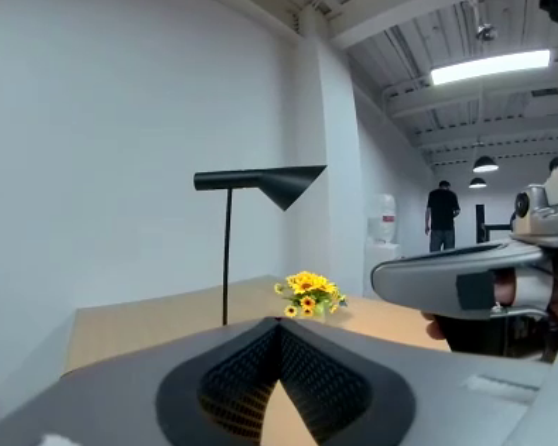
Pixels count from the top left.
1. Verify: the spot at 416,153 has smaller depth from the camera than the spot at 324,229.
No.
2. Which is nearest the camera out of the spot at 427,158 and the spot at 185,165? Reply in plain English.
The spot at 185,165 sits closer.
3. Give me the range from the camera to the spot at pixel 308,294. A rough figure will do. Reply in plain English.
Looks like 0.6 m.
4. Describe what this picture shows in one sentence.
A gripper's camera looks across a table with a black lamp and a bunch of yellow flowers in a white-walled room, with a person in dark clothes standing in the background.
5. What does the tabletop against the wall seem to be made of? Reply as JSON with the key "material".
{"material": "wood"}
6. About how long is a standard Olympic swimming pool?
An Olympic swimming pool is 50 metres long.
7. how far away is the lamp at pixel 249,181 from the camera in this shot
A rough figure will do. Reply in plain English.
Around 0.5 m.
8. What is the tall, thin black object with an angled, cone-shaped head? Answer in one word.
Lamp
